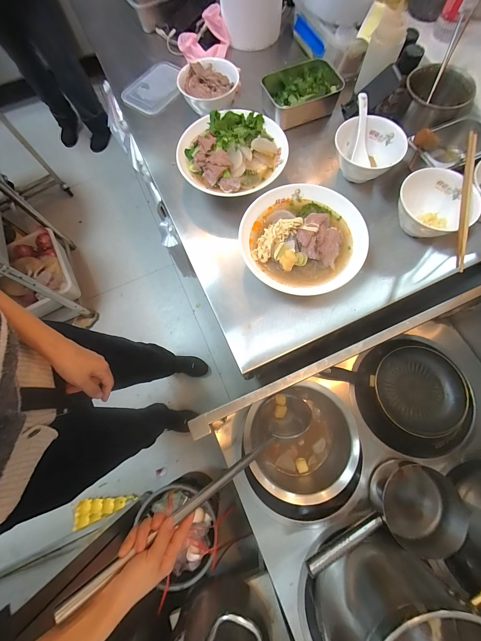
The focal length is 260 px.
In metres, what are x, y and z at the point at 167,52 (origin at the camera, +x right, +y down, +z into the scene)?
(-0.231, -0.845, 0.815)

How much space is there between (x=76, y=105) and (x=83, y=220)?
29.10 inches

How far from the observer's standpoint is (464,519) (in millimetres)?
568

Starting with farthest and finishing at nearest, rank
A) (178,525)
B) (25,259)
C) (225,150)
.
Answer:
(25,259)
(225,150)
(178,525)

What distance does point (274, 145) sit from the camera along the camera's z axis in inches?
22.25

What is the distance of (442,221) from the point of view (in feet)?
1.766

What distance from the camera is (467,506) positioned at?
0.638 metres

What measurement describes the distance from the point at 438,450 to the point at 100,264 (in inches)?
66.95

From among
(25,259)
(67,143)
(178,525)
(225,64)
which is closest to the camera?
(178,525)

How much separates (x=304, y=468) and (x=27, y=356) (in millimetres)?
647

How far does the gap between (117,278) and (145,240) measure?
10.53 inches

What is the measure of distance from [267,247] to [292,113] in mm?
421

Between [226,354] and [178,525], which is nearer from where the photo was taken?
[178,525]

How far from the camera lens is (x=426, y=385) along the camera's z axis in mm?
761

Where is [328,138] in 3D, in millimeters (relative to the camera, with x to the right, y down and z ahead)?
(224, -463, 657)

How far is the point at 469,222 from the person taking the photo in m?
0.476

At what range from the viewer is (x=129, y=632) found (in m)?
0.749

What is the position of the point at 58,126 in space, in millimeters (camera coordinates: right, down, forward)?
(-1208, -1290, 1716)

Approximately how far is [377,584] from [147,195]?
1.816m

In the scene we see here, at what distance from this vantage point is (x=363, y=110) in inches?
22.60

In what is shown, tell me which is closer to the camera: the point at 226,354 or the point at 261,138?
the point at 261,138

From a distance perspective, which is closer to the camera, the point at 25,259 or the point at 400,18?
the point at 400,18

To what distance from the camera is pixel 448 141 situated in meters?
0.620
